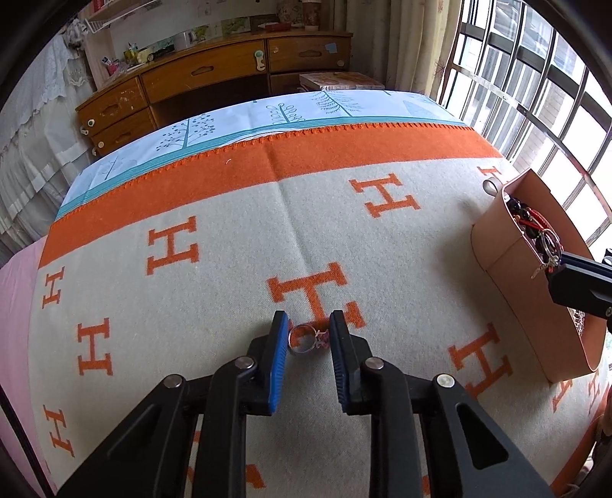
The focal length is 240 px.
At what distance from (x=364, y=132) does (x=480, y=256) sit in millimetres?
179

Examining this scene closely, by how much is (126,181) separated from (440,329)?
0.336m

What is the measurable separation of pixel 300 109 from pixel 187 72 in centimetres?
73.9

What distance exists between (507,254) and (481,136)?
27.7cm

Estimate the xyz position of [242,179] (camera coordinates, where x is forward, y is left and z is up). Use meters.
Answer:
(0.191, 0.054, 0.070)

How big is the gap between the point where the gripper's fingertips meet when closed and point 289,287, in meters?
0.023

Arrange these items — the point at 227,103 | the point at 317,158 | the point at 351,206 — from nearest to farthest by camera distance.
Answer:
the point at 351,206 → the point at 317,158 → the point at 227,103

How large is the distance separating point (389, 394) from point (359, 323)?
0.224ft

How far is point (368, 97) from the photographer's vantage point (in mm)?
299

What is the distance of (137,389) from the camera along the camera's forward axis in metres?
0.105

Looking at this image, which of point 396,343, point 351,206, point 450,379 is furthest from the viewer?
point 351,206

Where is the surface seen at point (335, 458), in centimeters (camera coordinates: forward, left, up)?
(9.0, -1.6, -10.4)

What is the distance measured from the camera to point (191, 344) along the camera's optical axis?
12.3cm

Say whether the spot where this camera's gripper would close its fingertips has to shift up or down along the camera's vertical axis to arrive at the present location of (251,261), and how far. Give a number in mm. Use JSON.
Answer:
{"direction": "up", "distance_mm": 34}

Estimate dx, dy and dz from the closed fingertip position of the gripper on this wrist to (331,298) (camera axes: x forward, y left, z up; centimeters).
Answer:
(0.6, -1.6, 1.2)

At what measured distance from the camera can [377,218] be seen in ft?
0.547

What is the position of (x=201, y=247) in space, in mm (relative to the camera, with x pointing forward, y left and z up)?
(157, 73, 9)

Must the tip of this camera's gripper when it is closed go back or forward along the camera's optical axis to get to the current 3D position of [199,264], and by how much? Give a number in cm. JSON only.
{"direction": "forward", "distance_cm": 1.9}

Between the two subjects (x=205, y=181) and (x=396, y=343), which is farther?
(x=205, y=181)

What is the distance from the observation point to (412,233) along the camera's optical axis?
160mm

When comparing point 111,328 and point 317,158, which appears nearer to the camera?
point 111,328

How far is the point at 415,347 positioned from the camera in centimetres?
12.0

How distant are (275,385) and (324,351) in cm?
5.2

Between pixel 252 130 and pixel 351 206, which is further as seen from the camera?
pixel 252 130

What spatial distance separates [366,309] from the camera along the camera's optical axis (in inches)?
5.24

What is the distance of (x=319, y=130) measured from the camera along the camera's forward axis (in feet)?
0.754

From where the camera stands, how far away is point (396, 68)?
520 mm
